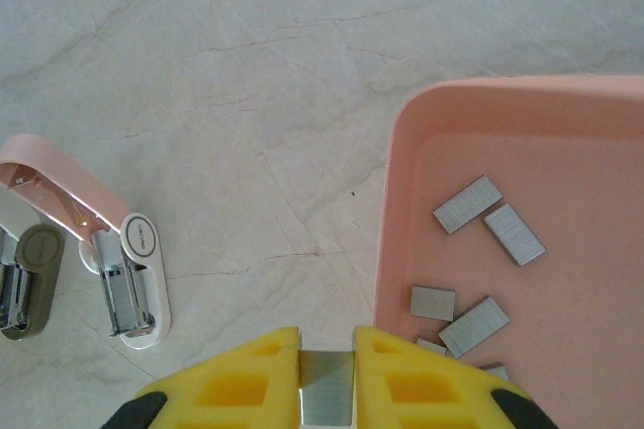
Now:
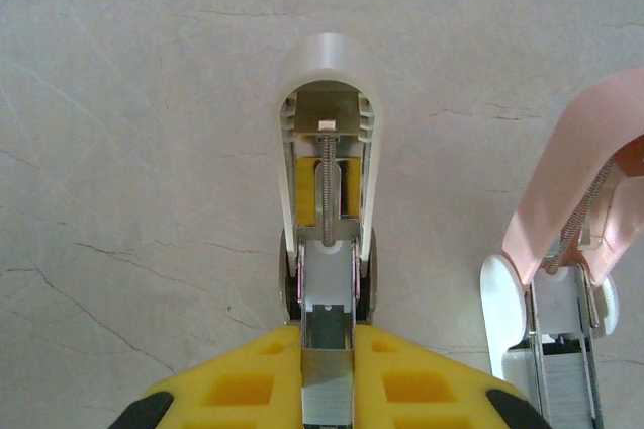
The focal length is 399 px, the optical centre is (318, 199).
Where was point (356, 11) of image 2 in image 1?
[53, 87]
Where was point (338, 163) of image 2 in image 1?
out of view
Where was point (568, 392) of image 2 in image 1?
[121, 294]
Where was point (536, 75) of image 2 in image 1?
[147, 102]
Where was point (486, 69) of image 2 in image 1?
[120, 106]
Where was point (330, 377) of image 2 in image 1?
moved
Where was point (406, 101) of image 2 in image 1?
[79, 139]
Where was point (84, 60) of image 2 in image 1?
out of view
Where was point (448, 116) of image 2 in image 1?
[100, 143]
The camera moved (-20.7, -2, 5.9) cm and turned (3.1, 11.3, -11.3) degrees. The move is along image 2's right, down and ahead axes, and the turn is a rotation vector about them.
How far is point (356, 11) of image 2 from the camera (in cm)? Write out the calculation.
Match in image 1: (53, 87)
Lens distortion: small
Corrected for the turn = (53, 87) rotated by (-3.1, -11.3, 11.3) degrees = (-41, 28)
Disparity in x = -41 − 356 = -397 px
Pixels from centre = -41 − 318 = -359 px
Depth = (focal length × move right − pixels from centre × move ahead) ÷ disparity = (399 × (-20.7) − (-359) × 5.9) ÷ (-397) = (-8259.3 − (-2118.1)) ÷ (-397) = -6141.2 ÷ (-397) = 15.5 cm
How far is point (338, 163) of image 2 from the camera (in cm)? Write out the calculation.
Match in image 1: out of view, so can't triangulate
Estimated depth ≈ 9.1 cm
